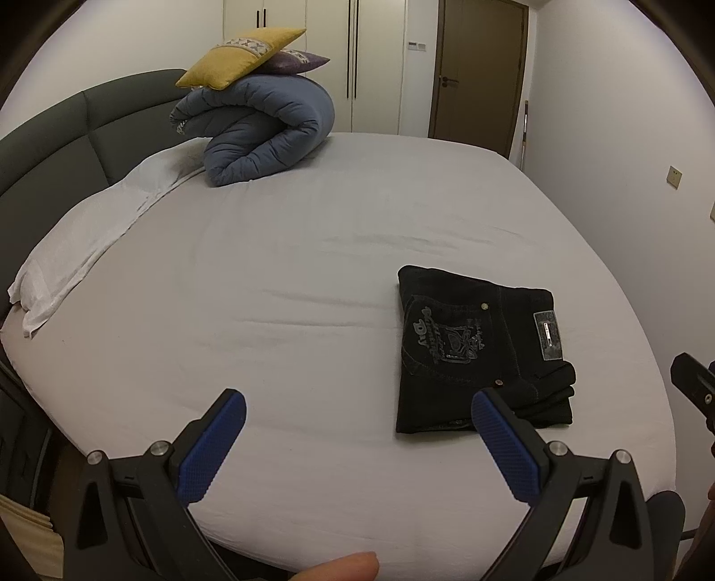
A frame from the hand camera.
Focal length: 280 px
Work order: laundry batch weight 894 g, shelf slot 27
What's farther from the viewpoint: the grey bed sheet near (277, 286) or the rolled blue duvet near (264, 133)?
The rolled blue duvet
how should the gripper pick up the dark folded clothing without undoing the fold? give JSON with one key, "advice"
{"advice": "Grip all the layers together at a folded edge, lift slowly and keep it level so it doesn't unfold."}
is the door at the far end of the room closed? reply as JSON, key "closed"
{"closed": "yes"}
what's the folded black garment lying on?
the bed, on the pale sheet
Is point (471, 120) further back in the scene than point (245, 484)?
Yes
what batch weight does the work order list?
The work order lists a laundry batch weight of 894 g.
